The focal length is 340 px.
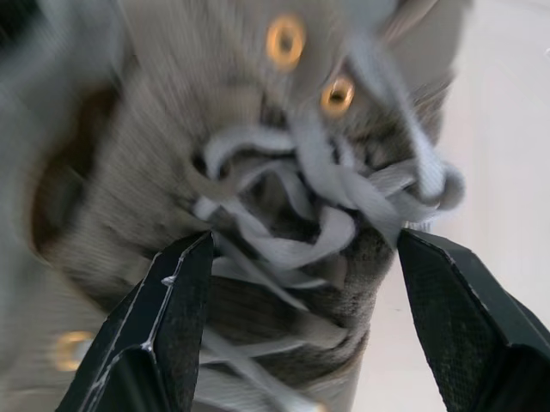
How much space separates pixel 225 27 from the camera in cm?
7.6

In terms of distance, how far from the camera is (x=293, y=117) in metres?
0.085

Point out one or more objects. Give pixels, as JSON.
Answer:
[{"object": "laces", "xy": [302, 223]}]

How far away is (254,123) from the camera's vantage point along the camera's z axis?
0.085 metres

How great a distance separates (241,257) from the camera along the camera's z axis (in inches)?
3.89

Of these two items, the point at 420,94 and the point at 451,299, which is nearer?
the point at 451,299

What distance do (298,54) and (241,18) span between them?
0.049 feet

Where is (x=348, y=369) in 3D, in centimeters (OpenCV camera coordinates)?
(2.3, 5.1, 10.4)

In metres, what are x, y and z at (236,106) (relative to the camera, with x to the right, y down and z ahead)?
(-0.009, -0.025, 0.083)

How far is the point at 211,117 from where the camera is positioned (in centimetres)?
8.4

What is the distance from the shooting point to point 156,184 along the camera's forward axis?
8.9cm

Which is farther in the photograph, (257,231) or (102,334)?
(257,231)

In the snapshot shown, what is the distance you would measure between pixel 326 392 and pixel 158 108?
0.310 feet

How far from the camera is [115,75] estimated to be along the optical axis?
0.273ft

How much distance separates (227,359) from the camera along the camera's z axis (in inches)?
3.78

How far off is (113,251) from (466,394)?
90mm
